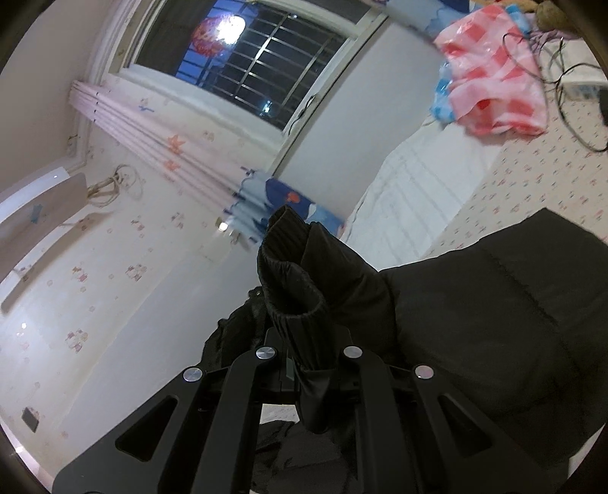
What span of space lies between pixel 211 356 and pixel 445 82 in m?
1.263

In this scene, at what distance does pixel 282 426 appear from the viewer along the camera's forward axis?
49.5 centimetres

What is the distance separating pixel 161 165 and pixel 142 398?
1093mm

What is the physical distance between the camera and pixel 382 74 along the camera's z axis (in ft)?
2.191

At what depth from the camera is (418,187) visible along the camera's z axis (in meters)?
0.566

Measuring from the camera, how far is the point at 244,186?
0.890 m

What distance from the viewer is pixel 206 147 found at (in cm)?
88.8

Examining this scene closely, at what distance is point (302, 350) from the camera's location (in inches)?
3.08

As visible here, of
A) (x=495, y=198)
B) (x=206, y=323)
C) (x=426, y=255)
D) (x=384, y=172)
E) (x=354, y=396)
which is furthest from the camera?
(x=206, y=323)

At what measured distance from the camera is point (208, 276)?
52.65 inches

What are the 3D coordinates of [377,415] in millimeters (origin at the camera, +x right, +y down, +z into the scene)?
(21, 45, 49)

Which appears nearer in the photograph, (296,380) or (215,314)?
(296,380)

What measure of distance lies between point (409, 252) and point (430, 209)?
12.0cm

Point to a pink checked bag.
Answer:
(494, 87)

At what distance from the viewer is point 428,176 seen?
0.540 metres

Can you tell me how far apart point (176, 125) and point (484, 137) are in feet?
3.902

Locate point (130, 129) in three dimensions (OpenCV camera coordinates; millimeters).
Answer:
(-879, -608, 843)
